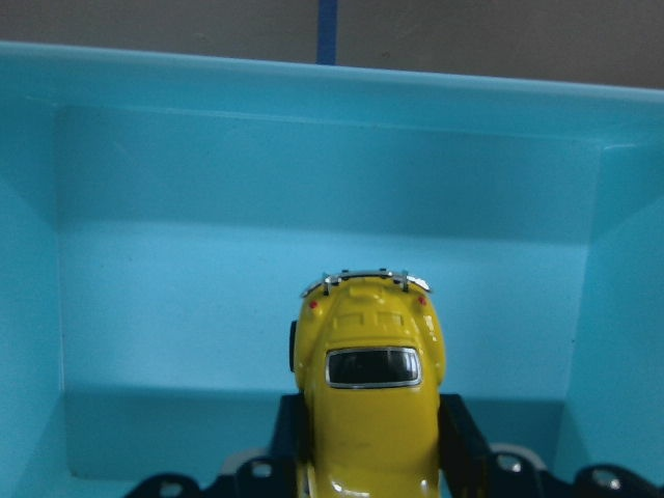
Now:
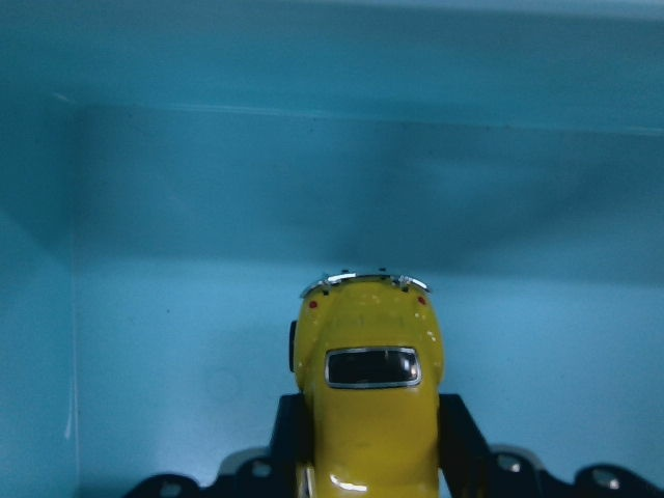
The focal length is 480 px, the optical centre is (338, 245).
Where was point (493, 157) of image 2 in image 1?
[370, 147]
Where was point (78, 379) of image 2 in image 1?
[62, 314]
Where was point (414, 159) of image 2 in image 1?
[313, 148]
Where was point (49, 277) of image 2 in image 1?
[39, 235]
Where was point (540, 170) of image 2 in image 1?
[403, 157]
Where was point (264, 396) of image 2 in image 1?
[205, 325]
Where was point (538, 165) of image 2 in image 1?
[402, 153]
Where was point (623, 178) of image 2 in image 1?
[461, 163]
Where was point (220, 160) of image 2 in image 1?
[169, 148]
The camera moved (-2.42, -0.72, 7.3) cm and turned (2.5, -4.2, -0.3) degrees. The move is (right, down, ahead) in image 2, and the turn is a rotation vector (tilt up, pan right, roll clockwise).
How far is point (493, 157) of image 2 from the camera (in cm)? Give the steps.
Match in image 1: (370, 147)
Lens distortion: small
With the camera's turn undone = (370, 147) rotated by (-2.5, 4.2, 0.3) degrees = (406, 168)
Disparity in x = 406 - 493 = -87 px
Pixels from centre = 406 - 338 = 68 px
Depth = (focal length · move right - pixels from centre · move ahead) / disparity = (480 · (-2.42) - 68 · 7.3) / (-87) = (-1161.6 - 496.4) / (-87) = -1658 / (-87) = 19.1 cm
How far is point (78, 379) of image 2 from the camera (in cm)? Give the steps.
Match in image 1: (62, 314)
Lens distortion: small
With the camera's turn undone = (62, 314) rotated by (-2.5, 4.2, 0.3) degrees = (105, 331)
Disparity in y = 331 - 379 = -48 px
Pixels from centre = 331 - 245 = 86 px
Depth = (focal length · move down - pixels from centre · move ahead) / disparity = (480 · (-0.72) - 86 · 7.3) / (-48) = (-345.6 - 627.8) / (-48) = -973.4 / (-48) = 20.3 cm
